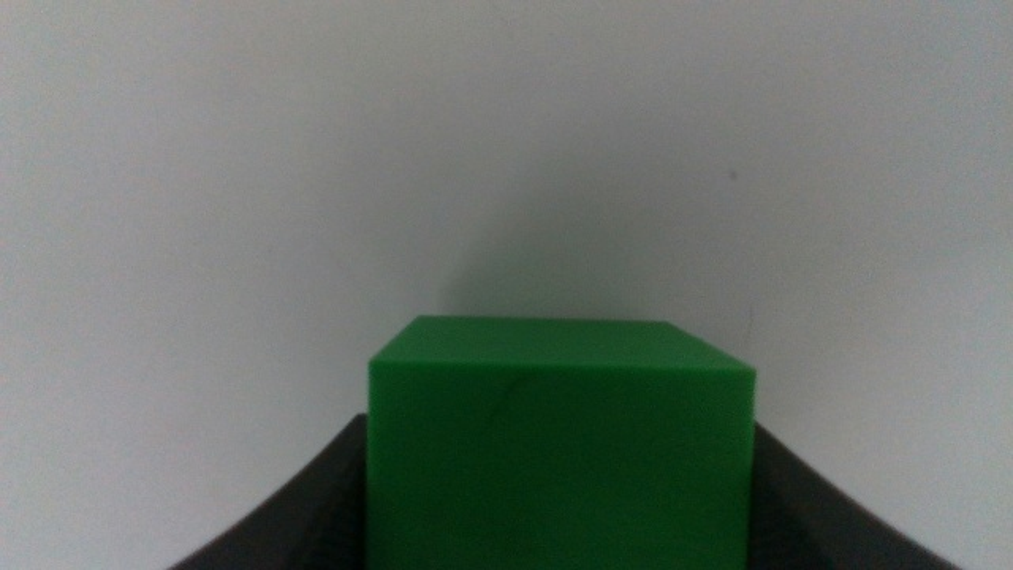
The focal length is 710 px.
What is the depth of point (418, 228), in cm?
15.6
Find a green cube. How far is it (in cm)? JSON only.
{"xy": [561, 428], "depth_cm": 9.9}
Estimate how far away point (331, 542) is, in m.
0.086
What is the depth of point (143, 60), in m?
0.151
